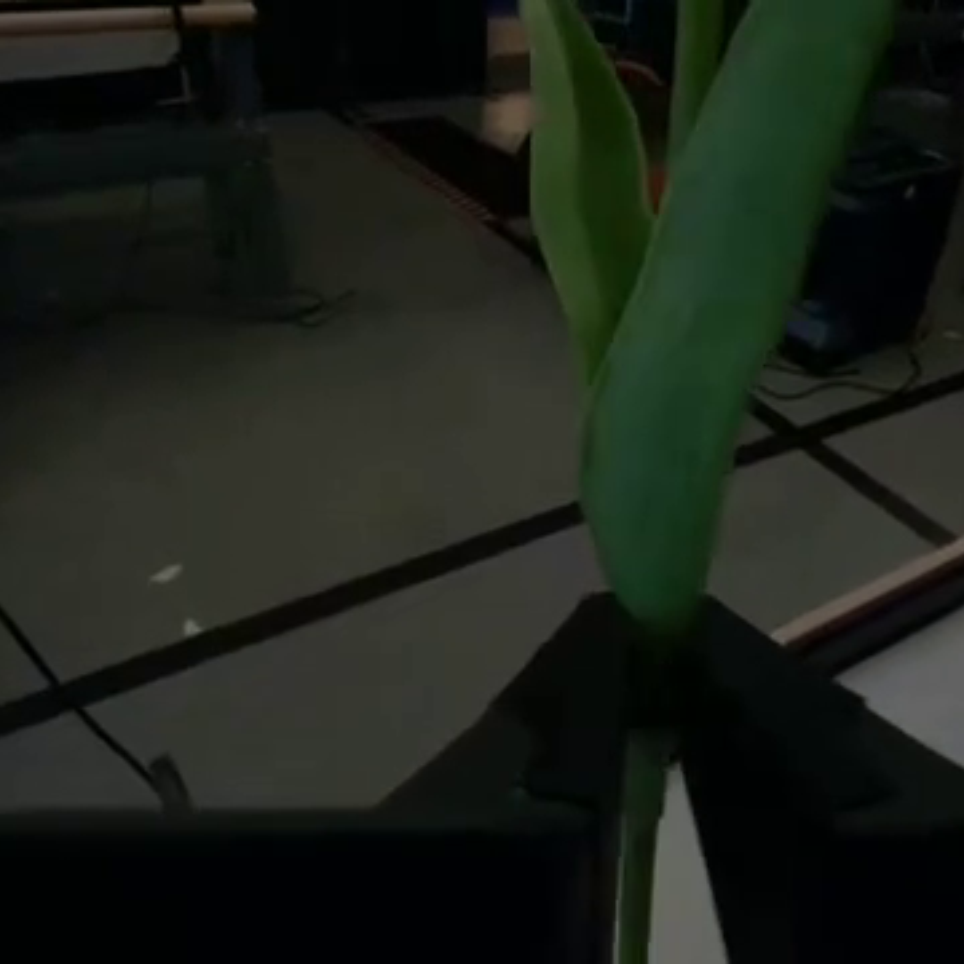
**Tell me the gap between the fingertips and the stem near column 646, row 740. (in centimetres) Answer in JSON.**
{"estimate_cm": 1.7}

